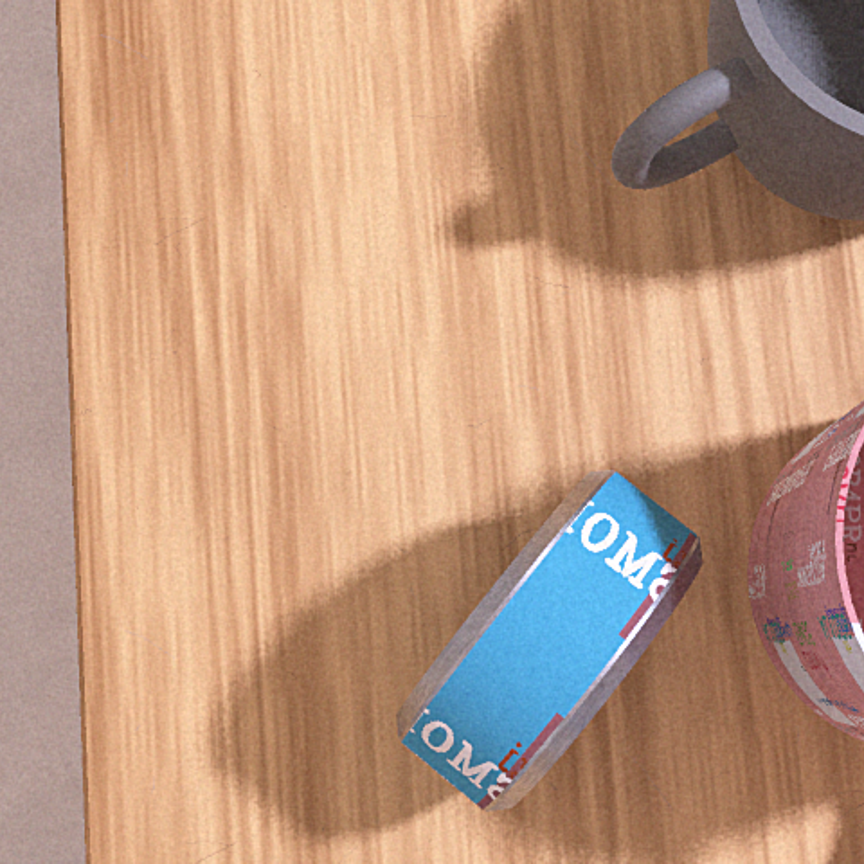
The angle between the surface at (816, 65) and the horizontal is 0°.
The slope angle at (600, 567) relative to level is 26°.
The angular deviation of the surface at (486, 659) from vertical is 71°.
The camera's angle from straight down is 9°.
